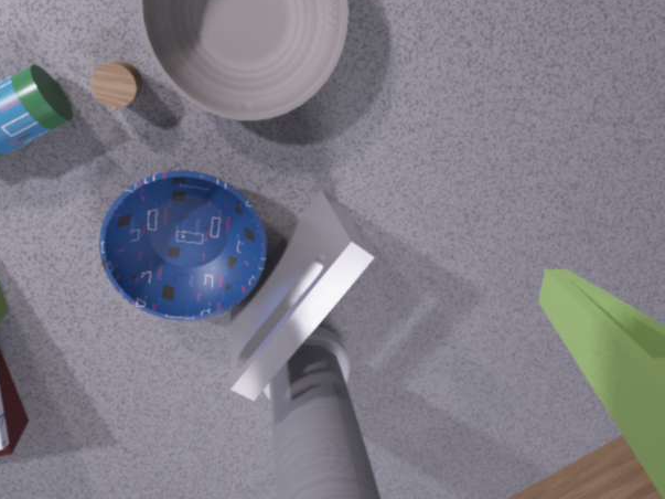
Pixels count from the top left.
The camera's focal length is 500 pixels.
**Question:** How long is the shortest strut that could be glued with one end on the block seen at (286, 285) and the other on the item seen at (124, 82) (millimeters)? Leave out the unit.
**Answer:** 165

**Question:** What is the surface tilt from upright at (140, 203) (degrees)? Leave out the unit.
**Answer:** 43

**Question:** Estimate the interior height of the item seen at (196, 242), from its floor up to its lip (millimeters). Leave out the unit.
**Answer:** 39

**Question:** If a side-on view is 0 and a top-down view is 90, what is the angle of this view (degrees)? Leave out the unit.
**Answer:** 64

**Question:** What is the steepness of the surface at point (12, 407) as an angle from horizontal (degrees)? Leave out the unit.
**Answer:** 90

